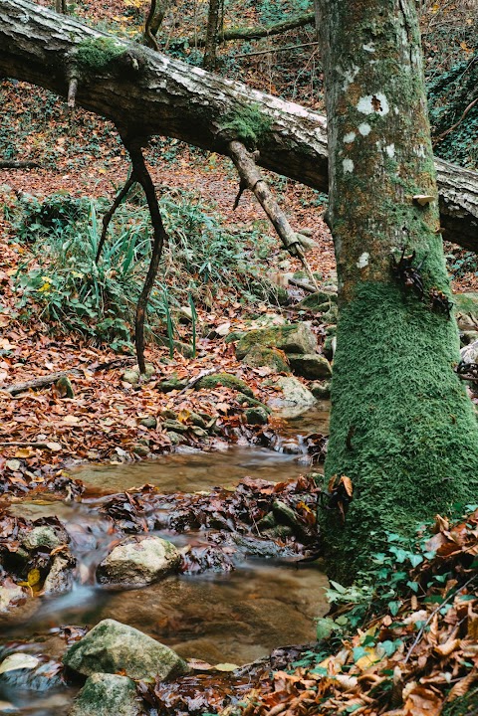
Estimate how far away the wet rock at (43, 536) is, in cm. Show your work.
Edge pixels: (20, 537), (66, 537)
True size ≈ 27.7 cm
Size in pixels = 66 - 20 = 46 px
Focal length ≈ 630 px
Distance from the camera = focal length * true size / size in pixels = 630 * 27.7 / 46 = 379.4 cm
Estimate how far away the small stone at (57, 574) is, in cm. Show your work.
Edge pixels: (59, 554), (44, 595)
True size ≈ 25.1 cm
Size in pixels = sqrt((59 - 44)^2 + (595 - 554)^2) = 44 px
Distance from the camera = focal length * true size / size in pixels = 630 * 25.1 / 44 = 359.4 cm
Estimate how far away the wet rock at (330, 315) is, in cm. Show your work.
Edge pixels: (331, 304), (331, 324)
True size ≈ 31.2 cm
Size in pixels = 324 - 304 = 20 px
Distance from the camera = focal length * true size / size in pixels = 630 * 31.2 / 20 = 982.8 cm
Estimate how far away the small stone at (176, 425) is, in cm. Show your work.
Edge pixels: (162, 423), (188, 429)
True size ≈ 25.3 cm
Size in pixels = sqrt((188 - 162)^2 + (429 - 423)^2) = 27 px
Distance from the camera = focal length * true size / size in pixels = 630 * 25.3 / 27 = 590.3 cm
